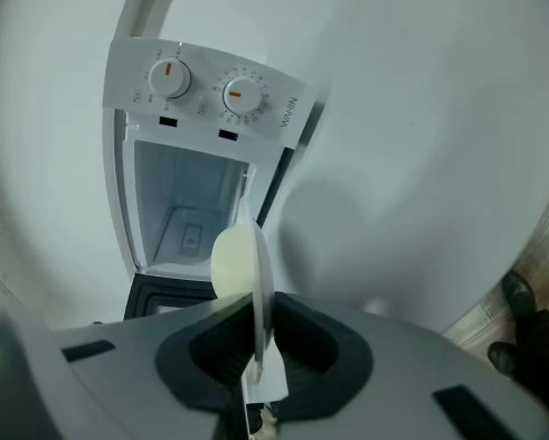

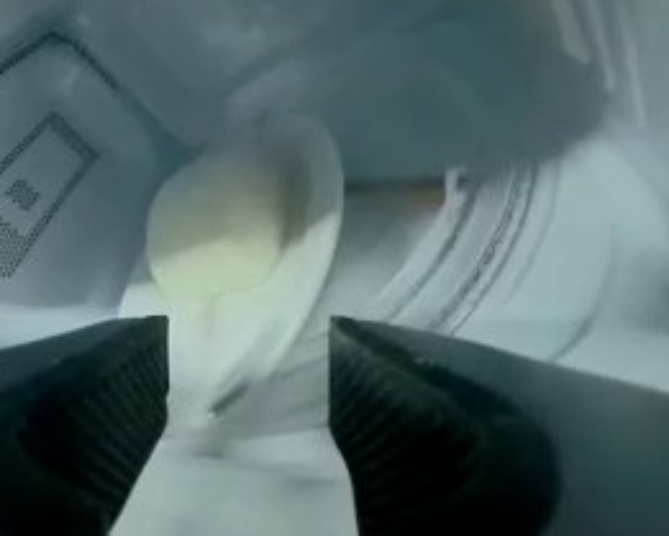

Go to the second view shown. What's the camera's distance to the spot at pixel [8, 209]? 8.0in
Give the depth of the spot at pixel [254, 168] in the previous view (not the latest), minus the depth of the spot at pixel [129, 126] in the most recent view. -1.7in
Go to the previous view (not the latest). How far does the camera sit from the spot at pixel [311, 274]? 7.5in
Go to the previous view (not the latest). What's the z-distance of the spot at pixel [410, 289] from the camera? 3.7in
